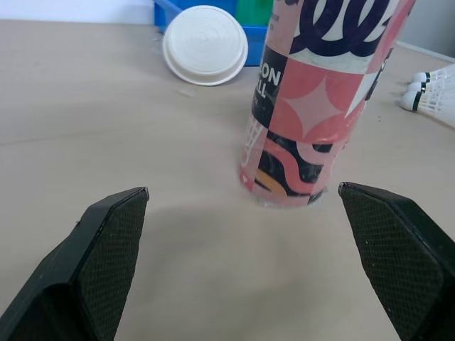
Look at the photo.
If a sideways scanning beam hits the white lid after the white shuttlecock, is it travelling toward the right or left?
left
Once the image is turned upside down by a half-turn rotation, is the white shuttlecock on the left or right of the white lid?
left
